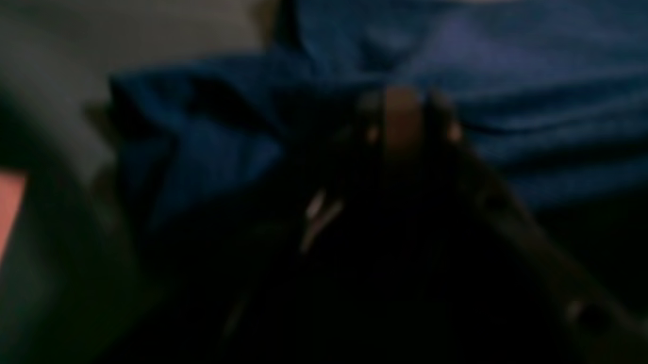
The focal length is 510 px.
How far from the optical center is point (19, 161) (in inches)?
8.02

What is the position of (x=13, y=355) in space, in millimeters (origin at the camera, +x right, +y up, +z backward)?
(-99, -56, -182)

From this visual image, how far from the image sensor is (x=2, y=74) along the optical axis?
21.3cm

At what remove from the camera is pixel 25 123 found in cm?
20.8

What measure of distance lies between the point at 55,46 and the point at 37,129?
0.121ft

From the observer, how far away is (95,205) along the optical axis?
20.2 cm

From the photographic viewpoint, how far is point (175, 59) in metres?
0.23

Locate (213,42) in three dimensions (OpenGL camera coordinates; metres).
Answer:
(-0.047, 0.061, -0.231)

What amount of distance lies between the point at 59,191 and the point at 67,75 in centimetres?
4.8

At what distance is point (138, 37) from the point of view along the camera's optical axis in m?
0.23

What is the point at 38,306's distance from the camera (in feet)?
0.62

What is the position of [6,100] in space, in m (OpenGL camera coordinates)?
(-0.118, 0.031, -0.210)

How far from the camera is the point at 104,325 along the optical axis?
7.49 inches

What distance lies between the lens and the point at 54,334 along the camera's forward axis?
0.19 meters
